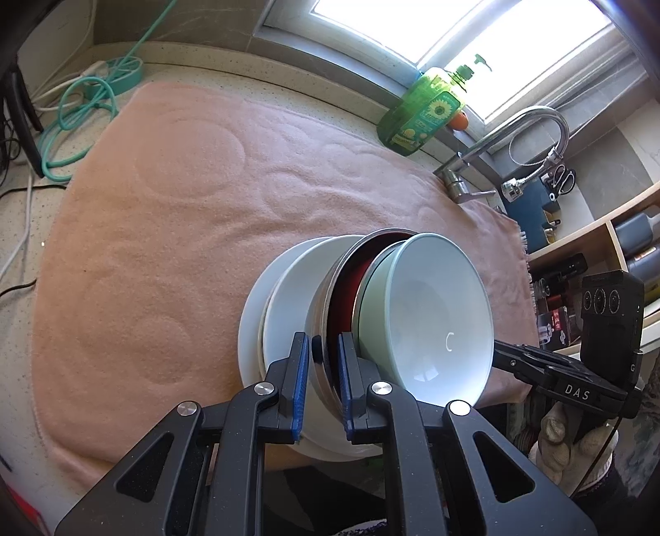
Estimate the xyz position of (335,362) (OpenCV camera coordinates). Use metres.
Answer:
(0.004, 0.041, 0.112)

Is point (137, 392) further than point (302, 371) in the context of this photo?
Yes

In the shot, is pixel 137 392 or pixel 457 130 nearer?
pixel 137 392

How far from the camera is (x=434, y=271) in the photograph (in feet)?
0.51

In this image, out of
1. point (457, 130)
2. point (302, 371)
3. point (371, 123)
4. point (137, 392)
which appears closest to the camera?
point (302, 371)

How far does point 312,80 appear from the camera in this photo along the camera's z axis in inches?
15.08

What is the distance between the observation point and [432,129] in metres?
0.41

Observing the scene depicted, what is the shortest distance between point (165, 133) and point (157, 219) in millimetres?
115

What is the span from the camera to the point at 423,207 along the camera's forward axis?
0.38 metres

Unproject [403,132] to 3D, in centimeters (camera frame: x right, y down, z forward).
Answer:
(15.2, -27.5, 42.4)

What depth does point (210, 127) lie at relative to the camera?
241 mm

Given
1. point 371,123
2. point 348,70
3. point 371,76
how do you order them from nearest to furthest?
point 348,70 → point 371,76 → point 371,123

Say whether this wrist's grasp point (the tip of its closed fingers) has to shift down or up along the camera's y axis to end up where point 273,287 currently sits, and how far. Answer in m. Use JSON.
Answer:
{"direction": "up", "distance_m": 0.024}

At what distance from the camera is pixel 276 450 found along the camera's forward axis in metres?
0.17

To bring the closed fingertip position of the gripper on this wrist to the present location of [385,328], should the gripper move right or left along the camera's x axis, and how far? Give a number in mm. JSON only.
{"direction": "right", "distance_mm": 25}

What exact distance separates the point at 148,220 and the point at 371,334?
0.20 m

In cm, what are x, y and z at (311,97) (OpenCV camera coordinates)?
(-2.8, -35.5, 42.1)

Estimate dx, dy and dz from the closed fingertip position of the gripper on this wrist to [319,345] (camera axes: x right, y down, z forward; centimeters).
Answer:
(-0.3, -0.1, -1.5)

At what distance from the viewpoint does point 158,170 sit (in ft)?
0.64

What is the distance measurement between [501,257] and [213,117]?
0.62 metres

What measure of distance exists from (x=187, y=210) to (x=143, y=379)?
0.492ft

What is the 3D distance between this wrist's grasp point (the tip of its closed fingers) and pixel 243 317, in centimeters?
7.1

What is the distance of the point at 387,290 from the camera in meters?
0.11

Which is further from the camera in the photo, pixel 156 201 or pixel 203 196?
pixel 203 196

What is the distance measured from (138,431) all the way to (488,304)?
0.28 meters

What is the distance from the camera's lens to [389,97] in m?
0.43

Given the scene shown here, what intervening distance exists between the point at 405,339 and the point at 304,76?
1.583 ft
